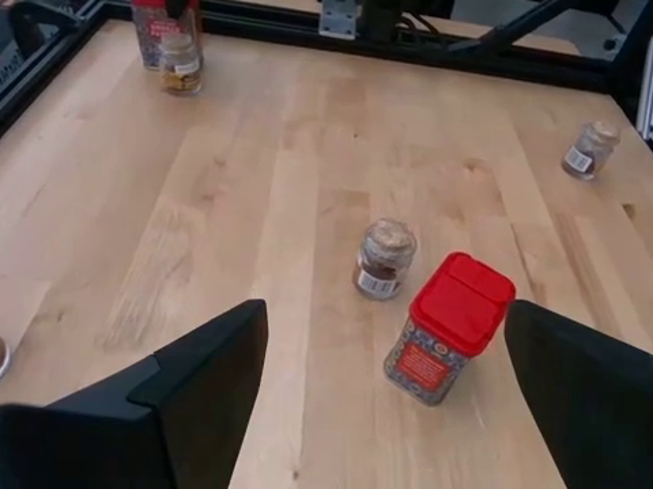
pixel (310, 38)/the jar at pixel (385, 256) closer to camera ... The jar at pixel (385, 256)
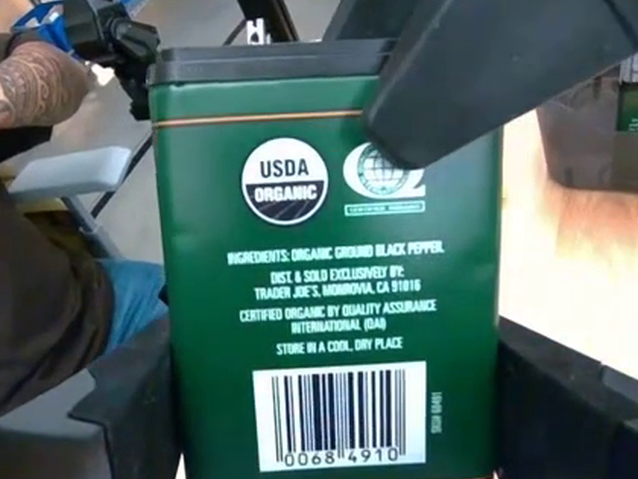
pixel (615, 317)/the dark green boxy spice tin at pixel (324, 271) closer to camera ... The dark green boxy spice tin at pixel (324, 271)
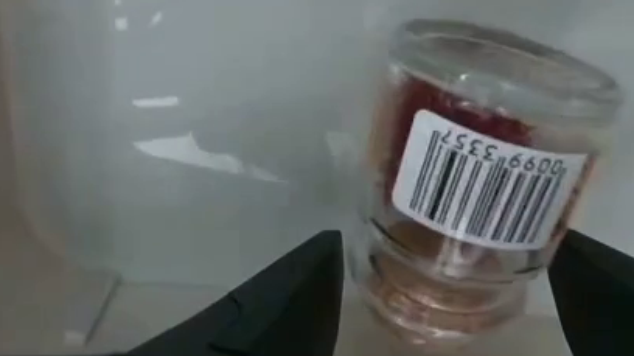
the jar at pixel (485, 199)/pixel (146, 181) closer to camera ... The jar at pixel (485, 199)
